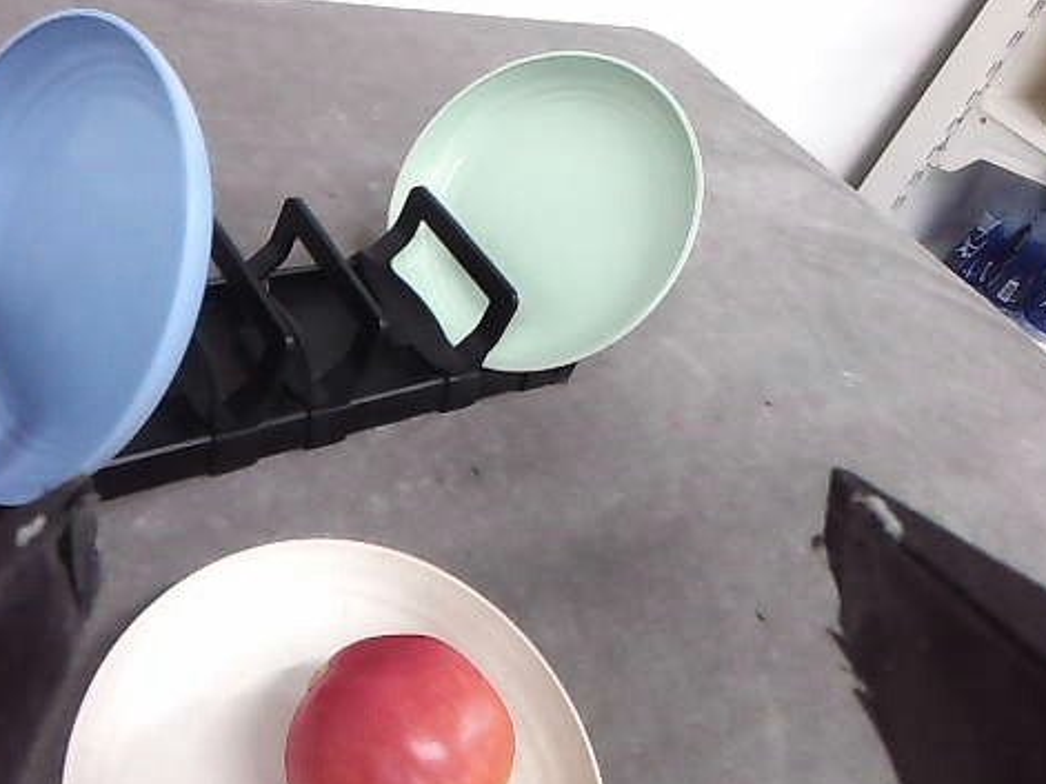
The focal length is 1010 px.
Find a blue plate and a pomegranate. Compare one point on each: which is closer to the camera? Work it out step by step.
Blue plate: pixel (67, 196), depth ≈ 45.2 cm
Pomegranate: pixel (398, 716), depth ≈ 33.1 cm
Depths: 33.1 < 45.2
Closer: pomegranate
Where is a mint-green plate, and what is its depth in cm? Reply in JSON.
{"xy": [565, 161], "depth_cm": 62.1}
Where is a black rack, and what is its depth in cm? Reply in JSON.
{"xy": [254, 372], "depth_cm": 48.2}
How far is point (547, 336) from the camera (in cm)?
57.7
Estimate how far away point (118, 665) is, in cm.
37.8
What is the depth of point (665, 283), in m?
0.55
